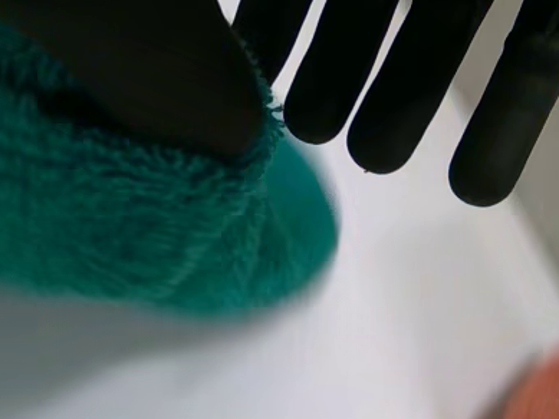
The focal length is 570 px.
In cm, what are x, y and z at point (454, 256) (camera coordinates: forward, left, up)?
(41.8, -13.1, -3.5)

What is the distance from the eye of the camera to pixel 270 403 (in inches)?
8.70

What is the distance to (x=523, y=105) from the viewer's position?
114mm

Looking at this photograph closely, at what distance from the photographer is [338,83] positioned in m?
0.130

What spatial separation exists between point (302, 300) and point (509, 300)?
275 mm

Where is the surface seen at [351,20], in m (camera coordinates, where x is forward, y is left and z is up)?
(0.127, -0.016, 0.043)

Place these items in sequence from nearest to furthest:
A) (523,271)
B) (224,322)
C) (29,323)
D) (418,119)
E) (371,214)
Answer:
(418,119) → (29,323) → (224,322) → (371,214) → (523,271)

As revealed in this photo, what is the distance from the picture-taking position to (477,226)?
1.613ft

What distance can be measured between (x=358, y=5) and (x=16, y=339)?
0.128 meters

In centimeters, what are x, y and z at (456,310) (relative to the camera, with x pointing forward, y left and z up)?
(37.8, -11.9, -6.8)

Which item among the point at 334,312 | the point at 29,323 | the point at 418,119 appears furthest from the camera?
the point at 334,312

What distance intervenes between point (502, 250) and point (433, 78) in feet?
1.401

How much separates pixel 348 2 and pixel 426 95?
2.8cm

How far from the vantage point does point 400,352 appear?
0.303 meters

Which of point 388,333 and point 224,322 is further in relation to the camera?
point 388,333

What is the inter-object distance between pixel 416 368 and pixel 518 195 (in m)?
0.393

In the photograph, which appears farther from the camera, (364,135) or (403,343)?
(403,343)

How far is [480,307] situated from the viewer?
41.0cm

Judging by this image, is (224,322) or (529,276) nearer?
(224,322)

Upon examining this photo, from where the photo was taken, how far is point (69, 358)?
17.1cm

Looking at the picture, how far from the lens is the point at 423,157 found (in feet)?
1.517

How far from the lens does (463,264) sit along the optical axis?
1.385 ft

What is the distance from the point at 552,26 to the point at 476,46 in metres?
0.562
